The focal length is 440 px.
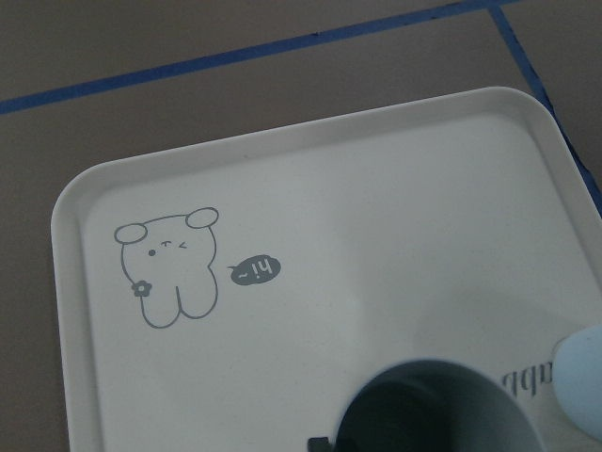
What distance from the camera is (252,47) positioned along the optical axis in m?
0.298

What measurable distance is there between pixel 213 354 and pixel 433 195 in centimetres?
15.9

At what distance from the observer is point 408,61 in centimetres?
30.0

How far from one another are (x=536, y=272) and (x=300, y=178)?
150 mm

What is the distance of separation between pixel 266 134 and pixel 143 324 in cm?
13.2

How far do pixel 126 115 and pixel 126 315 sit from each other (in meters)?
0.127

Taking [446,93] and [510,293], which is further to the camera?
[446,93]

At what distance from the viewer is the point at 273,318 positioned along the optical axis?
0.794ft

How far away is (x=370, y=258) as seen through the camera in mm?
255

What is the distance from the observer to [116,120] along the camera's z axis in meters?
0.277

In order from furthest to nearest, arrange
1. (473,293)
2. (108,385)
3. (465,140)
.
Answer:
(465,140), (473,293), (108,385)

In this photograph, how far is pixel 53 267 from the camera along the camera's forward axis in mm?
246

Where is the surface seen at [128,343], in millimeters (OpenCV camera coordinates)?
(-93, 61, 234)

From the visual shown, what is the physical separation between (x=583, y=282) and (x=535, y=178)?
0.069 m

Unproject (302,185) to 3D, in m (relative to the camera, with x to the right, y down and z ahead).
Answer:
(0.001, -0.027, 0.267)

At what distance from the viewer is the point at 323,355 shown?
0.778ft

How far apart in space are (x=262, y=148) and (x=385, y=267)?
0.104 m

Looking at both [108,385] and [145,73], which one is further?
[145,73]

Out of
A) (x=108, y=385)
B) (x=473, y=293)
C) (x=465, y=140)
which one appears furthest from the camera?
(x=465, y=140)

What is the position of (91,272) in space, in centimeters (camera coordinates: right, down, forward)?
(-11.7, 2.5, 24.5)

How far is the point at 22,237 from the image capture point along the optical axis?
250 mm

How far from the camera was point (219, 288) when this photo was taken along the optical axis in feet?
0.806

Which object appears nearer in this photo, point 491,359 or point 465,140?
point 491,359
